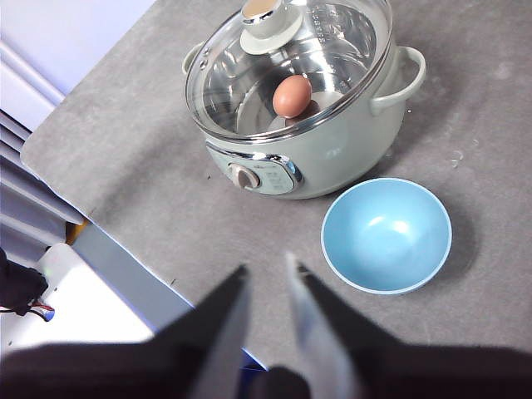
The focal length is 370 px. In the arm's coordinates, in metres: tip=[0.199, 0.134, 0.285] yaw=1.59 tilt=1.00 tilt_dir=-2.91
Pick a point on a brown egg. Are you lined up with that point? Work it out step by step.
Brown egg: at (293, 93)
Spot straight below the gripper: (363, 385)
Error right in the image ≈ -0.032 m
Error up in the image ≈ 0.306 m
Image right, in the arm's axes = (cos(yaw), sin(yaw)) = (cos(1.59), sin(1.59)) = (-0.019, 1.000)
Image up, in the arm's axes = (-sin(yaw), cos(yaw)) = (-1.000, -0.019)
Move = error right × image right + error up × image up = -0.032 × (-0.019, 1.000) + 0.306 × (-1.000, -0.019) = (-0.305, -0.038) m
New position = tip + move = (0.199, 0.134) + (-0.305, -0.038) = (-0.106, 0.096) m
Distance to move = √((-0.305)² + (-0.038)²) = 0.307 m
Lined up (within 0.02 m)? 0.307 ≥ 0.02, so no
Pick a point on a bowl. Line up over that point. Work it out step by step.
Bowl: at (386, 232)
Spot straight below the gripper: (363, 385)
Error right in the image ≈ 0.047 m
Error up in the image ≈ 0.144 m
Image right, in the arm's axes = (cos(yaw), sin(yaw)) = (cos(1.59), sin(1.59)) = (-0.019, 1.000)
Image up, in the arm's axes = (-sin(yaw), cos(yaw)) = (-1.000, -0.019)
Move = error right × image right + error up × image up = 0.047 × (-0.019, 1.000) + 0.144 × (-1.000, -0.019) = (-0.145, 0.044) m
New position = tip + move = (0.199, 0.134) + (-0.145, 0.044) = (0.054, 0.178) m
Distance to move = √((-0.145)² + 0.044²) = 0.152 m
Lined up before the move (within 0.02 m)? 0.152 ≥ 0.02, so no
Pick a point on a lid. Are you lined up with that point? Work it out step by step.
Lid: at (331, 41)
Spot straight below the gripper: (363, 385)
Error right in the image ≈ 0.021 m (measured in the arm's xy plane; from this camera angle, the point appears left of the landing spot)
Error up in the image ≈ 0.372 m
Image right, in the arm's axes = (cos(yaw), sin(yaw)) = (cos(1.59), sin(1.59)) = (-0.019, 1.000)
Image up, in the arm's axes = (-sin(yaw), cos(yaw)) = (-1.000, -0.019)
Move = error right × image right + error up × image up = 0.021 × (-0.019, 1.000) + 0.372 × (-1.000, -0.019) = (-0.372, 0.014) m
New position = tip + move = (0.199, 0.134) + (-0.372, 0.014) = (-0.173, 0.148) m
Distance to move = √((-0.372)² + 0.014²) = 0.372 m
Lined up (within 0.02 m)? 0.372 ≥ 0.02, so no
